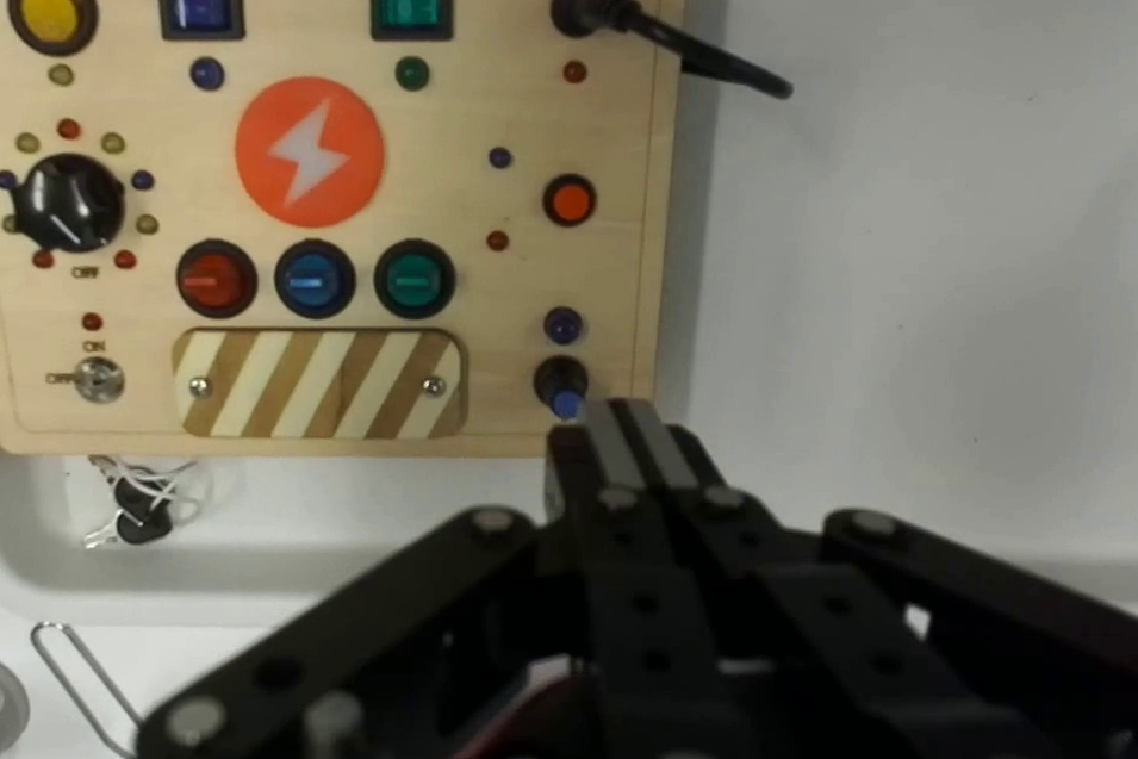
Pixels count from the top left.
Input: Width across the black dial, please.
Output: about 3.1 cm
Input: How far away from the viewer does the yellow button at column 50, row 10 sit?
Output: about 23.3 cm
